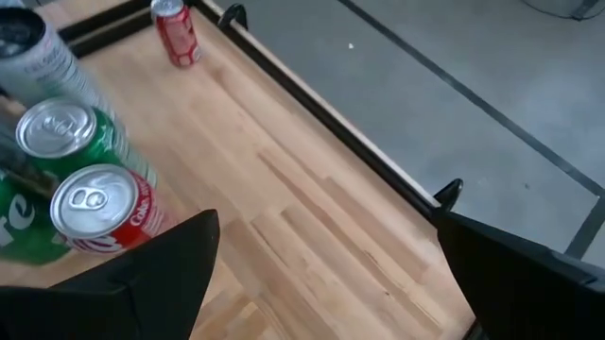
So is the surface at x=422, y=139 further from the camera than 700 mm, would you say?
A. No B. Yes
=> B
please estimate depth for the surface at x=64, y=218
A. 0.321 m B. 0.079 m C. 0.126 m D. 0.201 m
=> D
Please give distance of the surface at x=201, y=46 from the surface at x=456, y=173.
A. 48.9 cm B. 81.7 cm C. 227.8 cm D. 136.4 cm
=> D
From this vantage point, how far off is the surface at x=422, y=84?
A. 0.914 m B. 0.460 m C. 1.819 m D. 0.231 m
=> C
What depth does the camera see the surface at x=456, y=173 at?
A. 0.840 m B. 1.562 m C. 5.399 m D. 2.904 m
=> B
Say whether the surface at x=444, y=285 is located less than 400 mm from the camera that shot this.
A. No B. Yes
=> A
